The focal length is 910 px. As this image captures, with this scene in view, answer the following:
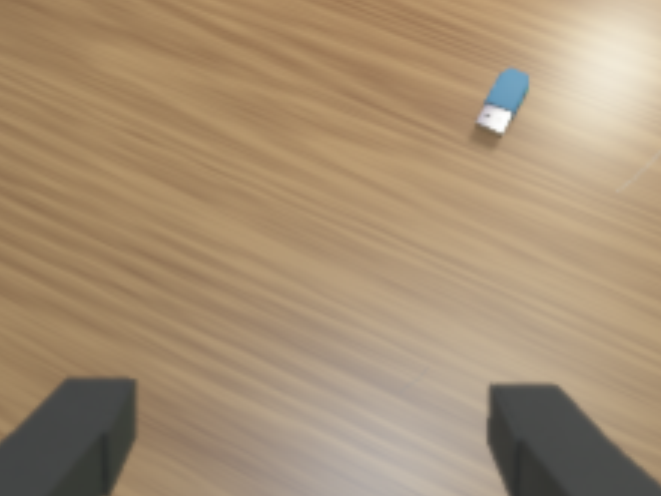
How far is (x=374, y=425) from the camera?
32.0cm

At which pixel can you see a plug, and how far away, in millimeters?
(503, 103), 388 millimeters

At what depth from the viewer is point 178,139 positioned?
38.3cm

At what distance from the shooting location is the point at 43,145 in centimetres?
38.0

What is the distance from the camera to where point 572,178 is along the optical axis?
1.239ft
